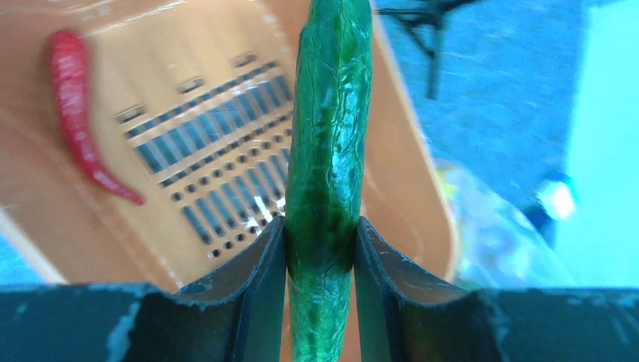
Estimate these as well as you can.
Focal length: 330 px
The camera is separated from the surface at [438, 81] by 49.3 centimeters.
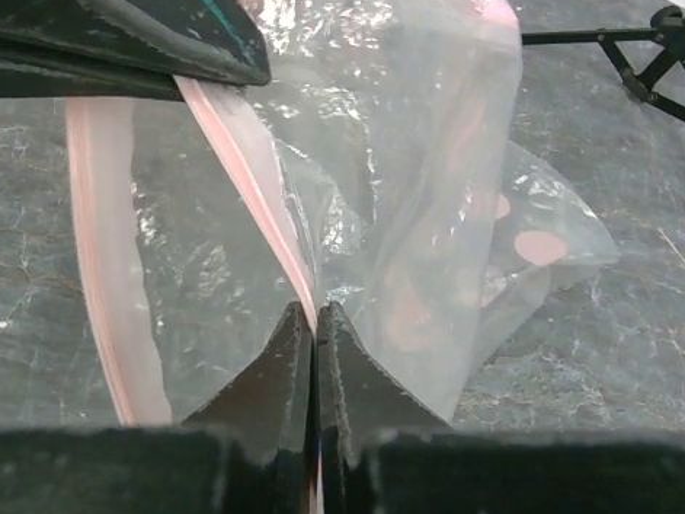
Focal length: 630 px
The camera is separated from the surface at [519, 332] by 36.6 centimeters.
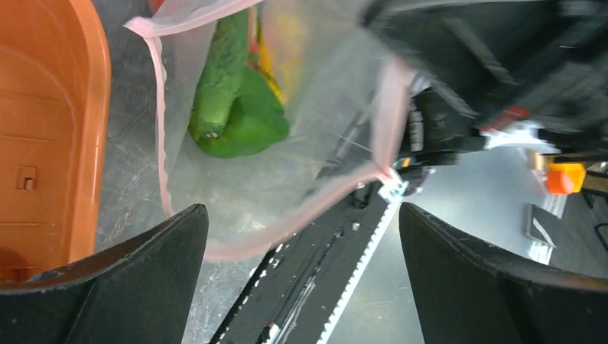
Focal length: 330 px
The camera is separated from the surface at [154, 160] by 31.7 centimeters.
